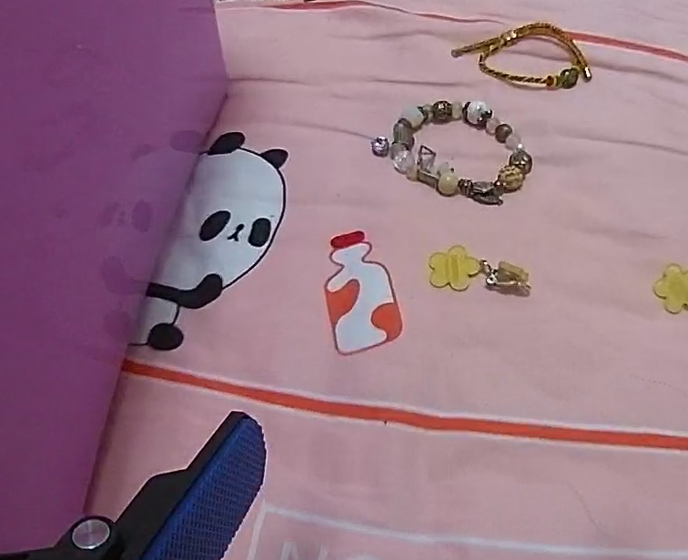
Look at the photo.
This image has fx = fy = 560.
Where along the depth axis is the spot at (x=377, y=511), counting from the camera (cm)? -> 17.9 centimeters
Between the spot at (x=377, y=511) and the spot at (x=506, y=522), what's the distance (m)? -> 0.044 meters
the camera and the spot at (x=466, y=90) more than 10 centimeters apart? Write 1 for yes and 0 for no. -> 1
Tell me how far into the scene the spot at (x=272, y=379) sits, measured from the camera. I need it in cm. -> 21.1 centimeters
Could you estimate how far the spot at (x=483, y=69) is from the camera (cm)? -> 28.3 centimeters
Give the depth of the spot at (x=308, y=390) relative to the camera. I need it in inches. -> 8.1 inches
